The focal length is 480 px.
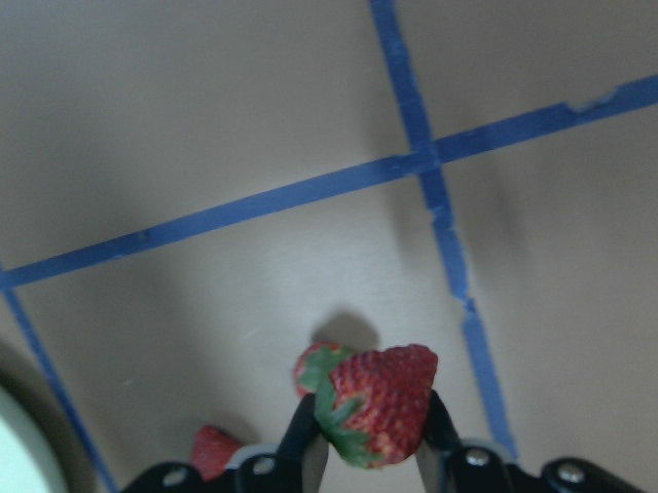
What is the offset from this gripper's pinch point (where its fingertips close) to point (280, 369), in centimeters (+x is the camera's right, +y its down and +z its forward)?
(-3.7, 0.2, 7.6)

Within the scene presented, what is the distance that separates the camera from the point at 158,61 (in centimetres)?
20.0

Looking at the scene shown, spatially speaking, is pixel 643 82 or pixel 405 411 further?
pixel 643 82

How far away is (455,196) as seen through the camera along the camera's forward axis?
19.1 centimetres

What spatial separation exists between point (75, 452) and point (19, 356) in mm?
68

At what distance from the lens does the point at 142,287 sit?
0.787 ft

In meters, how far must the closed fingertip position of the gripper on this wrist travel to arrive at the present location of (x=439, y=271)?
0.07

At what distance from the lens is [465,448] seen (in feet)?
0.39

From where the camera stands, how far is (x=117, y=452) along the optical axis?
11.11 inches

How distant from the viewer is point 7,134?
229 millimetres

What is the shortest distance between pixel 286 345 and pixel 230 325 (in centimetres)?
2.9

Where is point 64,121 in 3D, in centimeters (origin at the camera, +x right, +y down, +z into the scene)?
(-12.3, -5.8, 22.0)

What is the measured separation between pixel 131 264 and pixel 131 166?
4.9 centimetres

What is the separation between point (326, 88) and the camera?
0.19 metres

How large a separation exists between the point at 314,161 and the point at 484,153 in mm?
68

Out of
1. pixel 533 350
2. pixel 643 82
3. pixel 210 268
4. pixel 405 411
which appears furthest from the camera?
pixel 210 268

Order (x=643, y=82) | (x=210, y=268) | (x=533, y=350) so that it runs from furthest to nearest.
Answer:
(x=210, y=268) > (x=533, y=350) > (x=643, y=82)

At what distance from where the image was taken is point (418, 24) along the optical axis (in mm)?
175

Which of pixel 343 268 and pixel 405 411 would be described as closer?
pixel 405 411

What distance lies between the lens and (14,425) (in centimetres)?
26.1

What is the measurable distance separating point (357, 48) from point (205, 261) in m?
0.12

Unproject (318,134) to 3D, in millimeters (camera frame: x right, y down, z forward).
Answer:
(-5, -47, 195)

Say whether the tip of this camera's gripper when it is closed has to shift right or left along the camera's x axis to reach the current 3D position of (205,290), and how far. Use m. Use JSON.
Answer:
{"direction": "left", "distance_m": 0.073}

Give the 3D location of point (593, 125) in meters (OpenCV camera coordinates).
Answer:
(0.095, -0.044, 0.173)

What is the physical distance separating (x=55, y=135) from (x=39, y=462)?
0.594 ft

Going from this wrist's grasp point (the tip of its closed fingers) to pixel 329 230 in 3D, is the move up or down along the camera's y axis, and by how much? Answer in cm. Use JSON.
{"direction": "up", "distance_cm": 6.5}
